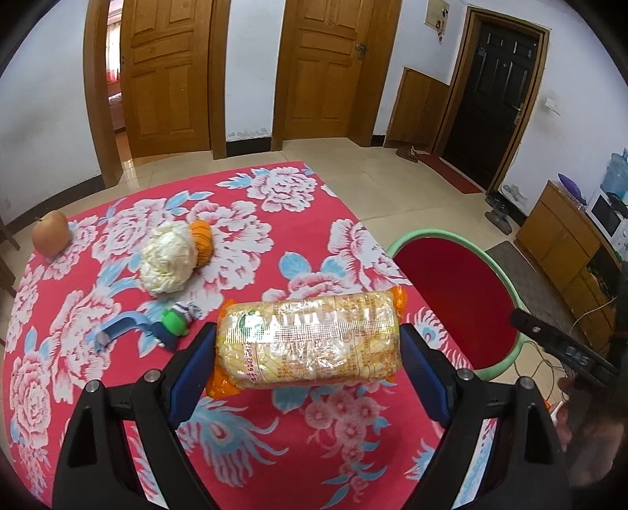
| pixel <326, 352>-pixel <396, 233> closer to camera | pixel <326, 352> |
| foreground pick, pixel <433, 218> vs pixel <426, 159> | pixel <433, 218> |
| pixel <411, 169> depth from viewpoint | 6.2ft |
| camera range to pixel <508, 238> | 4.6ft |
